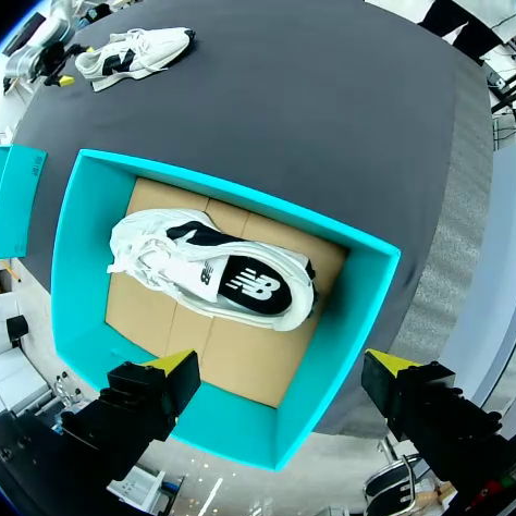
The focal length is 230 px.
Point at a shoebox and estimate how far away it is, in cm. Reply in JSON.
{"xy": [270, 381], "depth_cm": 33.3}
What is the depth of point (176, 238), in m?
0.233
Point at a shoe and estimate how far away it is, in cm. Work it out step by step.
Pixel: (220, 274)
Edges: (194, 310), (227, 234)
Size in pixels = √((227 − 194)² + (310 − 234)²) = 83 px
True size ≈ 8.7 cm
Distance = focal length × true size ÷ size in pixels = 230 × 8.7 ÷ 83 = 24.1 cm
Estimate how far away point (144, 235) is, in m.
0.229
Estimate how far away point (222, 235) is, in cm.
24.5
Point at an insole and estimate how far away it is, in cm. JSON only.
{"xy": [252, 283], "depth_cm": 26.7}
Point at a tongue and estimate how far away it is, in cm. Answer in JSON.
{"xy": [198, 277], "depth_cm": 22.4}
